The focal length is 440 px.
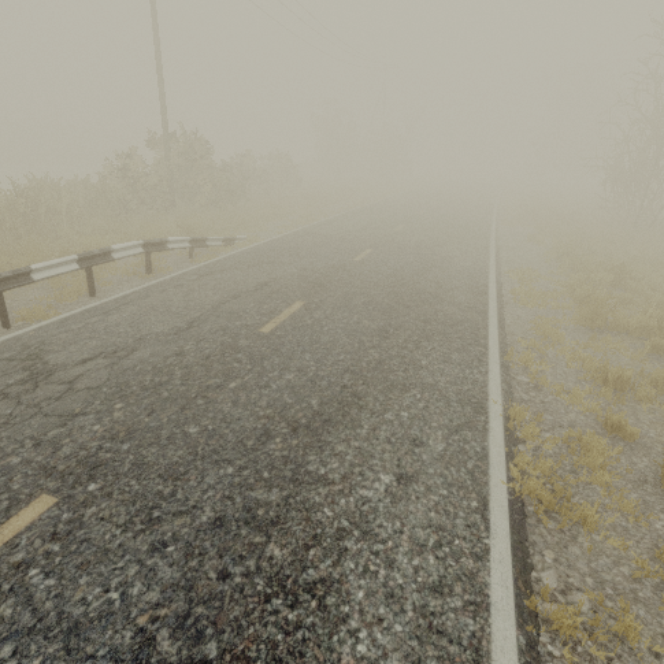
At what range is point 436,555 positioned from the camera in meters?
3.52

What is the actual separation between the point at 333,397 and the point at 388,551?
88.7 inches

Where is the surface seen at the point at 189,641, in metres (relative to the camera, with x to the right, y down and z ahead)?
(-0.90, 1.93, 2.65)

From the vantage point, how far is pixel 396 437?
489 centimetres

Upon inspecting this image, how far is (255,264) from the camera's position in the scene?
37.6 ft

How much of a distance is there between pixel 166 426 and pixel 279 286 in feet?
17.9

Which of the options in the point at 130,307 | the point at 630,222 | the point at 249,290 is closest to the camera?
the point at 130,307

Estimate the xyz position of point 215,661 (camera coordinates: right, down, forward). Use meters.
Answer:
(-0.71, 1.99, 2.57)

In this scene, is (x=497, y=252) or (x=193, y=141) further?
(x=193, y=141)

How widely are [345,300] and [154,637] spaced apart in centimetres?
704

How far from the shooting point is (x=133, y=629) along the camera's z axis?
2.66m

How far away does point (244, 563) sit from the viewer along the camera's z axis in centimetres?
320

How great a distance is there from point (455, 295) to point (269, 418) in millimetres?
6562

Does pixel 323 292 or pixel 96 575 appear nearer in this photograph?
pixel 96 575

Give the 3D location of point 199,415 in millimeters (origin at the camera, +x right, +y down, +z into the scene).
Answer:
(-1515, 945, 4850)

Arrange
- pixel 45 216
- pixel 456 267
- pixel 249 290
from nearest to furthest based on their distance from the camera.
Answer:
pixel 249 290 → pixel 456 267 → pixel 45 216

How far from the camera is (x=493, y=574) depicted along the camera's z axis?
3.45 m

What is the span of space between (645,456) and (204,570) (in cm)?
510

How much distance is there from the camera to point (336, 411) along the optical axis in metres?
5.22

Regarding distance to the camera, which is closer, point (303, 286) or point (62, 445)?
point (62, 445)

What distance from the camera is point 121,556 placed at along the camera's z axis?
123 inches

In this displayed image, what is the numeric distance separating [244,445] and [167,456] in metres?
0.76
